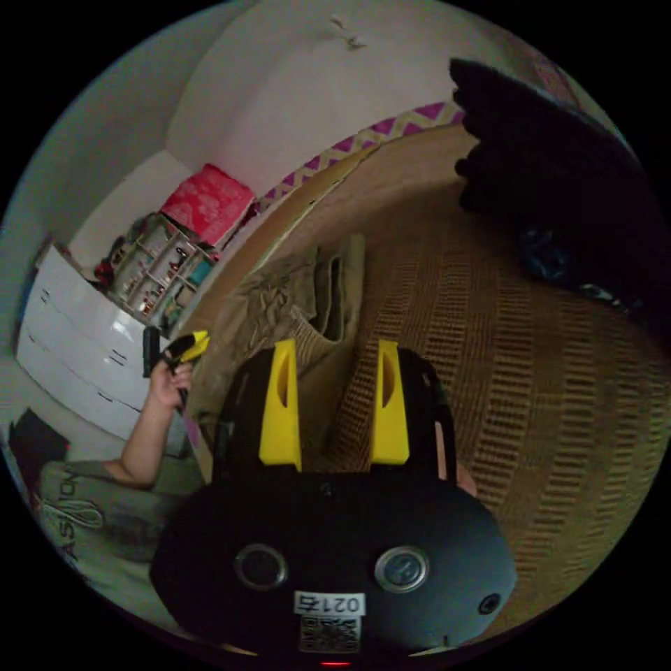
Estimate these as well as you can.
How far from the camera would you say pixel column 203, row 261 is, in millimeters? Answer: The camera is 2774 mm from pixel column 203, row 261.
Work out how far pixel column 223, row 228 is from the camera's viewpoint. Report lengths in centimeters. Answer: 256.0 cm, roughly.
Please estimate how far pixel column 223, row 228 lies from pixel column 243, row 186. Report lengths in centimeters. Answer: Roughly 84.8 cm in a straight line.
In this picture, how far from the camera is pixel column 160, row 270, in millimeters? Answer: Looks like 2471 mm.
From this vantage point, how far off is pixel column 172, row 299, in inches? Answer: 106.0 in.
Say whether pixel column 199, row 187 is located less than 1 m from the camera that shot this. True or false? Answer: false
